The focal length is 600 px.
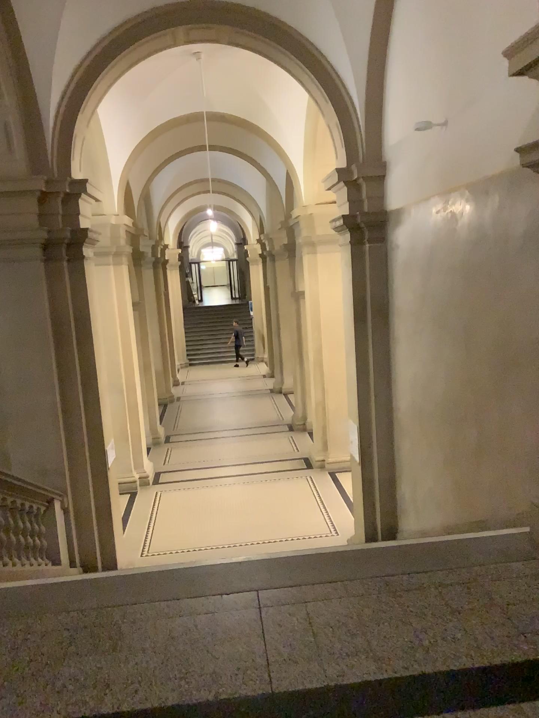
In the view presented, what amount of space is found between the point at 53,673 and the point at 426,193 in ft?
13.3

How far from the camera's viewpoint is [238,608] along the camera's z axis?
8.67ft

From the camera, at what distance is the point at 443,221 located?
463 centimetres

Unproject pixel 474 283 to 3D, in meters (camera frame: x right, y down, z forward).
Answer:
(1.43, -0.52, 4.21)

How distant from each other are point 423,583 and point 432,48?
3.69 m

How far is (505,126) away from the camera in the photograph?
3.64 meters

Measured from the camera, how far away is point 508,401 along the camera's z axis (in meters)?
3.98

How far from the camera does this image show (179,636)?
2459 millimetres

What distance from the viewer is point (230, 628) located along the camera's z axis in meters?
2.50

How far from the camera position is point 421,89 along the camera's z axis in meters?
4.52

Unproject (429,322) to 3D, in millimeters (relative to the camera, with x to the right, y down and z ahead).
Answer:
(1324, -286, 4984)

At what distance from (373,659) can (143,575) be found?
1.26 meters

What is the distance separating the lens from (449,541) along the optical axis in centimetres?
309

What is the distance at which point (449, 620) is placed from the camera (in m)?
2.45

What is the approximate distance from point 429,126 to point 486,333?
5.40 feet

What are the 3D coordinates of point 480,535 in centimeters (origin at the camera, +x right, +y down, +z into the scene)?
(111, 95, 317)

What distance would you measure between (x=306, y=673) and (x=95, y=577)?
49.5 inches
